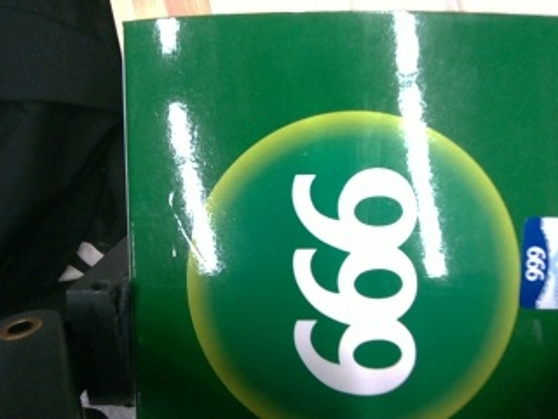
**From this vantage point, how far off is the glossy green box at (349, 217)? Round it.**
Around 6 cm.

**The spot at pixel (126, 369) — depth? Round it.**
Roughly 7 cm from the viewpoint.

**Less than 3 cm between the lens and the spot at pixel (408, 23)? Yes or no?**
No

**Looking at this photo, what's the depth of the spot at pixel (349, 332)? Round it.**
Close to 6 cm.

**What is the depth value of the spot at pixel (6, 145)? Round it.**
Roughly 25 cm.

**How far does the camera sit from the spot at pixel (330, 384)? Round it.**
Looks like 7 cm.

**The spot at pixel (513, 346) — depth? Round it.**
I'd say 6 cm.

